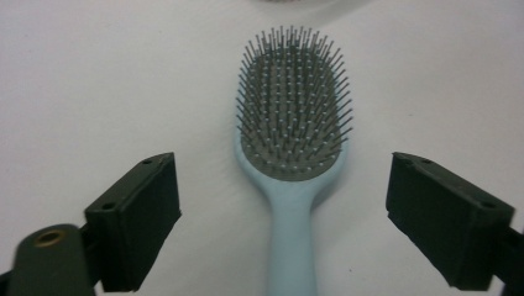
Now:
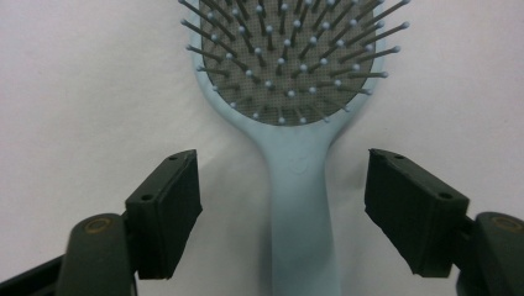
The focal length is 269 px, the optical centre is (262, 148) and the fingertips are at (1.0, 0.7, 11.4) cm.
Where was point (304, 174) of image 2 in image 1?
[297, 212]
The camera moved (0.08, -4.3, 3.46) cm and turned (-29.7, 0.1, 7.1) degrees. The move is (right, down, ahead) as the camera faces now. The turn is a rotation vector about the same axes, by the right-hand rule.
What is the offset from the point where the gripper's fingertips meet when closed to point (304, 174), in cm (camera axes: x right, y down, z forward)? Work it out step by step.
In image 1: (297, 212)
Lens distortion: small
With the camera's turn undone = (297, 212) rotated by (29.7, -0.1, -7.1) degrees = (296, 65)
Parallax in y = 65 - 174 = -109 px
Pixels from centre = 65 - 148 = -83 px
Depth = (focal length * move down - pixels from centre * move ahead) / parallax = (269 * (-4.3) - (-83) * 3.46) / (-109) = (-1156.7 - (-287.18)) / (-109) = -869.52 / (-109) = 8.0 cm
Right of the camera = (x - centre x) * depth / focal length = (304 - 262) * 8.0 / 269 = 1.2 cm
Down from the camera = (y - centre y) * depth / focal length = (174 - 148) * 8.0 / 269 = 0.8 cm
From the fingertips = (right, down, depth) - fingertips = (1.2, 0.8, 8.0) - (1.0, 0.7, 11.4) = (0.2, 0.1, -3.4) cm
Between the fingers? maybe
